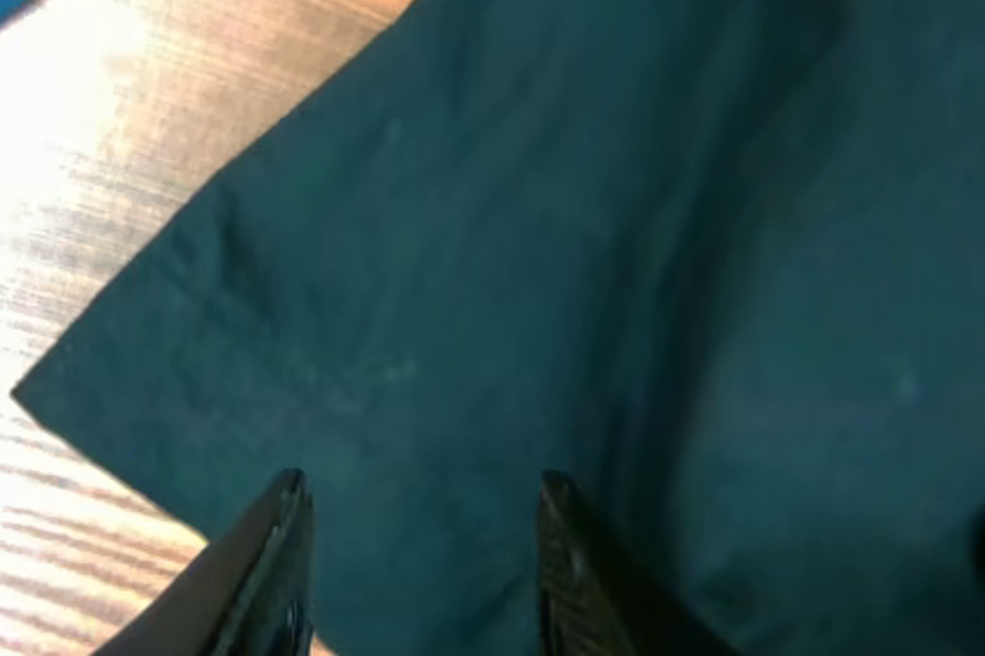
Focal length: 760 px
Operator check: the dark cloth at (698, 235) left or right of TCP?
Right
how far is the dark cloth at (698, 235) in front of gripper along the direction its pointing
12.9 centimetres
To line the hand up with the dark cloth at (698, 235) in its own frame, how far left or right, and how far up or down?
8.0 centimetres right and 2.4 centimetres down
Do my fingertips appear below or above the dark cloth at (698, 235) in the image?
Below
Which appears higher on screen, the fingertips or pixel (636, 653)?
The fingertips
